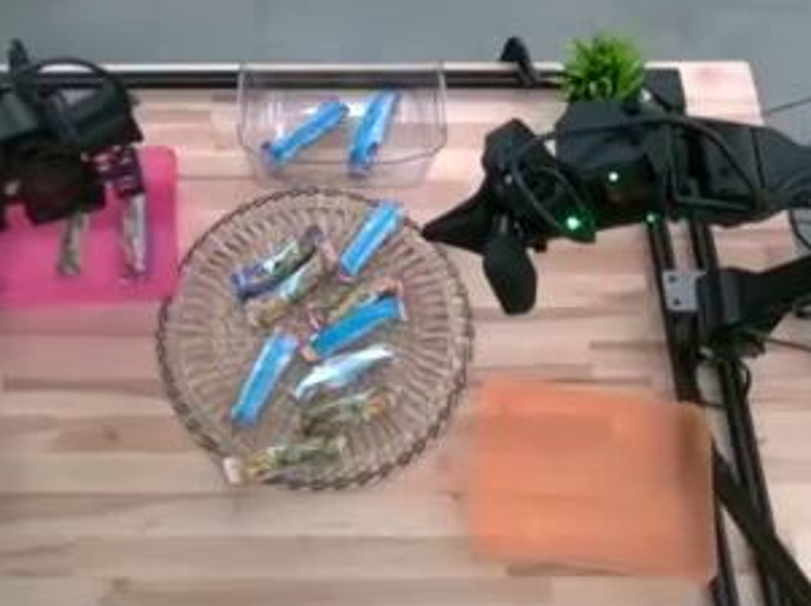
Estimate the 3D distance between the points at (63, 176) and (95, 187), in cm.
8.8
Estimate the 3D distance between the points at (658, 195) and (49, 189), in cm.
57.2
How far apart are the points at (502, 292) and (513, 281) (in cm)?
1.5
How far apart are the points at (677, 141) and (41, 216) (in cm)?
65.5
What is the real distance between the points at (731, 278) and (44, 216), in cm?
74.0
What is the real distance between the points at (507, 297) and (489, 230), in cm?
6.6
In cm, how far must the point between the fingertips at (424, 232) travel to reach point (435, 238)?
1.3
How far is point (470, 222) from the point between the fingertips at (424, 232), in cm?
5.6
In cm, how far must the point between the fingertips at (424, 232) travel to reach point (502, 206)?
7.5
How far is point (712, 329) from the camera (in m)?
0.901
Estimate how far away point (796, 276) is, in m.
0.843
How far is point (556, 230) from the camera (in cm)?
70.4
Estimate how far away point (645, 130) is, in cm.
60.3
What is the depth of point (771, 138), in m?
0.648
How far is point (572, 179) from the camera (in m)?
0.695
